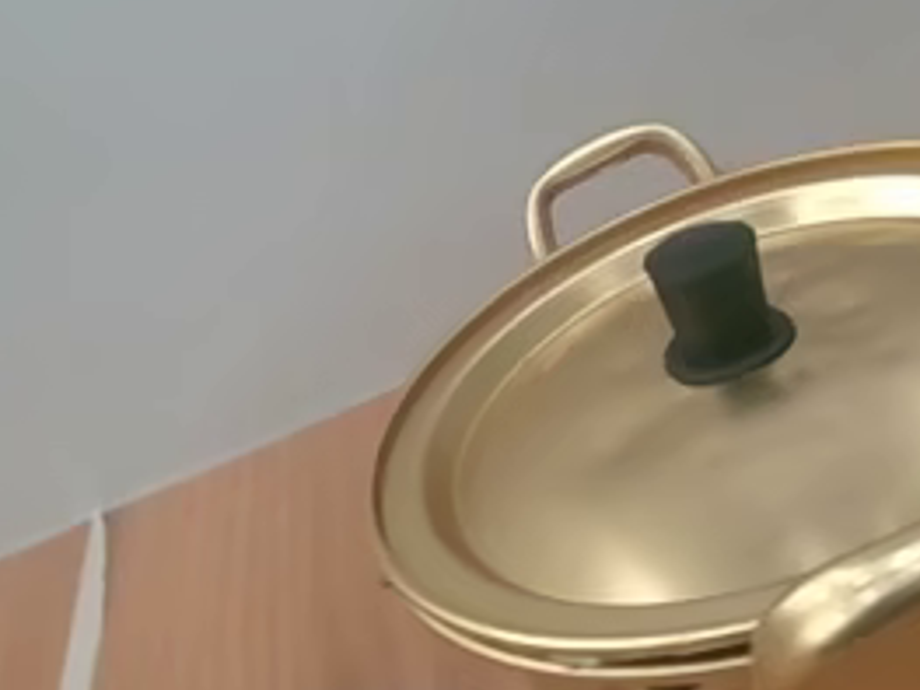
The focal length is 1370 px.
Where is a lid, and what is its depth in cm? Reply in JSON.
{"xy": [774, 380], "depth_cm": 26.5}
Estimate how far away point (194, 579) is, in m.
0.447
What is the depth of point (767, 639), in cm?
19.7
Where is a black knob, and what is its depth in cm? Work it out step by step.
Pixel: (708, 302)
Edges: (690, 228), (740, 381)
Span in the image = √((740 - 690)² + (381 - 228)²) = 161 px
Real span ≈ 3.2 cm
Depth = focal length · real span / span in the image = 1370 · 3.2 / 161 = 27.2 cm
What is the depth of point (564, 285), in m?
0.345
